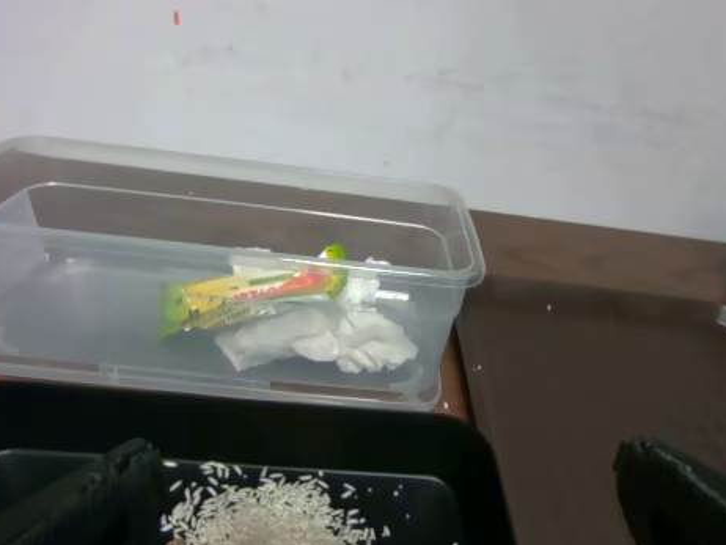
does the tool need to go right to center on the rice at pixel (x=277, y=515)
no
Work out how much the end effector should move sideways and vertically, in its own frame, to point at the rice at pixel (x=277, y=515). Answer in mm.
54 millimetres to the left / 141 millimetres down
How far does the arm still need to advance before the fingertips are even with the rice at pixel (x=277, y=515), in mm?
~103 millimetres
